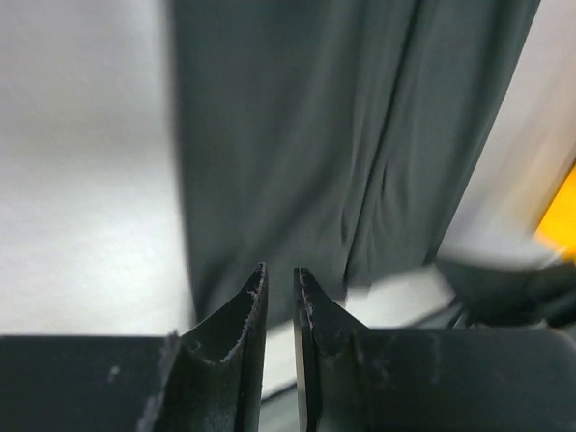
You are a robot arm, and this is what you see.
**Question:** Depth difference? the spot at pixel (476, 165) vs. the spot at pixel (99, 179).
A. 24.0 cm
B. 16.1 cm
C. 10.8 cm
**Answer:** B

**Question:** What's the z-distance of the spot at pixel (15, 226) from the camera?
A. 15.0 cm
B. 25.9 cm
**Answer:** A

**Question:** What is the depth value of the spot at pixel (319, 49)?
A. 159.1 cm
B. 17.8 cm
C. 76.6 cm
D. 36.9 cm
**Answer:** B

**Question:** Where along the depth axis is the spot at pixel (172, 219), counting from the camera?
A. 18.8 cm
B. 32.4 cm
**Answer:** A

**Question:** Is the spot at pixel (88, 103) nearer than 6 cm to the camera or not?
A. Yes
B. No
**Answer:** B

**Question:** Estimate the camera's range to the spot at pixel (72, 3).
A. 6.0 cm
B. 12.2 cm
**Answer:** B

